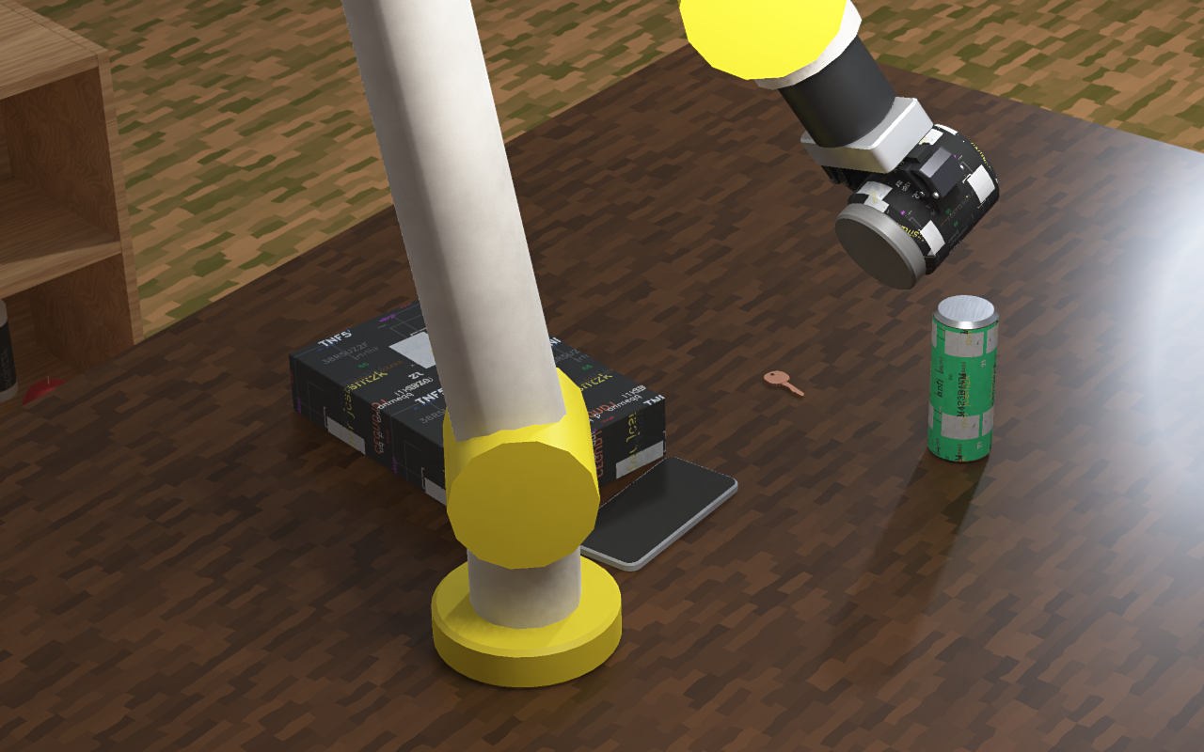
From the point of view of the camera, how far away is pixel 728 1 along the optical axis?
179.1 centimetres

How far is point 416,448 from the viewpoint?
226.1cm

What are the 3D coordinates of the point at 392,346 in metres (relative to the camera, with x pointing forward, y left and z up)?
(2.373, 0.179, 0.025)

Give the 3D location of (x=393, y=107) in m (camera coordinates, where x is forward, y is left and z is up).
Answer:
(1.836, 0.138, 0.177)

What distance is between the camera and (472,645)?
2.034m

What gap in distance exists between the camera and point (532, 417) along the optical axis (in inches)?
77.25

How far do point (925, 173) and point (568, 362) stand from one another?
551 millimetres

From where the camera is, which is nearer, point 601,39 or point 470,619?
point 470,619

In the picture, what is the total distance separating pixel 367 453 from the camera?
2.325m

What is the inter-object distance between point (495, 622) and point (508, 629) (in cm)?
1.2

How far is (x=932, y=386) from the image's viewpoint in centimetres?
227.4

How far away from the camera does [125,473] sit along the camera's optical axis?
2314 millimetres

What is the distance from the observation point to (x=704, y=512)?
2.228 metres

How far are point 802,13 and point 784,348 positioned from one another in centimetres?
70.1

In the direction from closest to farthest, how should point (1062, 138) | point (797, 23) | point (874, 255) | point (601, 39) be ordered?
point (797, 23)
point (874, 255)
point (1062, 138)
point (601, 39)

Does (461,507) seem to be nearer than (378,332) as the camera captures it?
Yes

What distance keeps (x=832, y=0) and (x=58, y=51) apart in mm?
1838

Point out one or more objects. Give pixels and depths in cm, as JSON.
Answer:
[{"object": "can", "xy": [962, 379], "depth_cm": 224.9}, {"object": "phone", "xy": [655, 512], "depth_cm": 222.7}]
